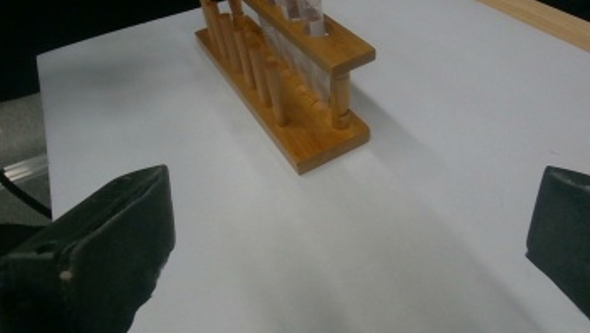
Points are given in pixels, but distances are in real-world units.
Euclidean distance point [332, 89] to point [284, 14]: 7.0 centimeters
viewer distance to point [156, 57]: 41.7 centimeters
point [401, 171] depth: 27.5 centimeters
depth to point [545, 56]: 35.1 centimeters
nearer of point [396, 196] and point [409, 47]: point [396, 196]
point [284, 14] z-depth: 27.3 centimeters
